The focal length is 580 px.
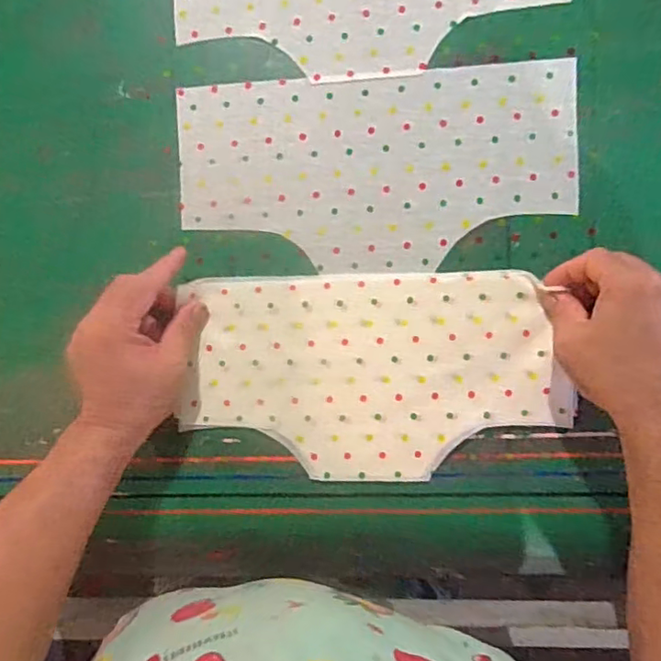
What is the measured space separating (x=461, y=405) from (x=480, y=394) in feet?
0.058

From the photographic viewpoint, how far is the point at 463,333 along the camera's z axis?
19.09 inches

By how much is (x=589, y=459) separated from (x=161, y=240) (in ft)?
1.308

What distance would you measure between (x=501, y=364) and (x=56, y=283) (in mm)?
392

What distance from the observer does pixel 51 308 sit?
20.15 inches

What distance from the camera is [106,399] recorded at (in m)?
0.425

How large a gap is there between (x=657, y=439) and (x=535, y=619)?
21.2 cm

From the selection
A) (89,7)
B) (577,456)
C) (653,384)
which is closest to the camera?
(653,384)

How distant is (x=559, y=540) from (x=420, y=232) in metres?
0.279

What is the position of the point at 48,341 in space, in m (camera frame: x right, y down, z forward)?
(-0.257, 0.011, 0.513)

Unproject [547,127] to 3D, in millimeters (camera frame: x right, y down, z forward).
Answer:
(173, -162, 492)

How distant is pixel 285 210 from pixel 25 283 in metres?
0.244

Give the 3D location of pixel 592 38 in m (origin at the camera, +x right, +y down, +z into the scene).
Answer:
(0.207, -0.231, 0.495)

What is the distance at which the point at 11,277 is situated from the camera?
0.516 meters

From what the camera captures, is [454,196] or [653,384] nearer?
[653,384]

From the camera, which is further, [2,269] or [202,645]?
[2,269]

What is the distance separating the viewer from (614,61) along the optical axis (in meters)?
0.496

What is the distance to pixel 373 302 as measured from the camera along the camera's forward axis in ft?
1.603

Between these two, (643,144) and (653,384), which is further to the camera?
(643,144)

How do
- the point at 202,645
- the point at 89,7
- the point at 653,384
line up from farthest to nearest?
the point at 89,7 → the point at 653,384 → the point at 202,645

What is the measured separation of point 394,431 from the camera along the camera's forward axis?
18.97 inches

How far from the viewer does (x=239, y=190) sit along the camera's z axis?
0.504 metres

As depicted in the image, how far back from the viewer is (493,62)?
497 mm
